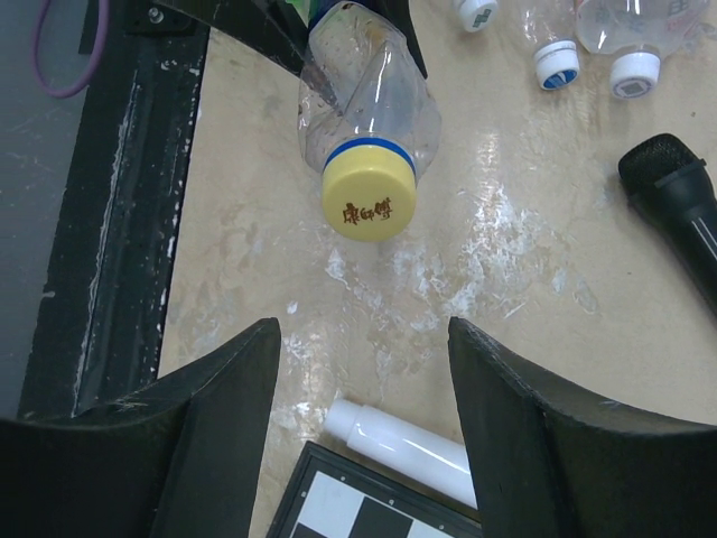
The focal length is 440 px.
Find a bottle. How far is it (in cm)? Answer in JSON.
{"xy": [370, 118], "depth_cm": 14.4}
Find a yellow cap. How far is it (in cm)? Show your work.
Location: (370, 176)
Endpoints: (369, 139), (369, 240)
Size in pixels = 240 - 139 = 101 px
Physical size ~ 3.1 cm
Distance from the camera = focal length * physical size / size in pixels = 440 * 3.1 / 101 = 13.5 cm
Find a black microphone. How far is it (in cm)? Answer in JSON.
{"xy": [666, 182], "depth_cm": 28.6}
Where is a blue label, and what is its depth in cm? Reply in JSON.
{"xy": [561, 79], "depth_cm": 33.7}
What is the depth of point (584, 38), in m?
0.35
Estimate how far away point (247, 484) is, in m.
0.11
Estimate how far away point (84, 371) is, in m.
0.36
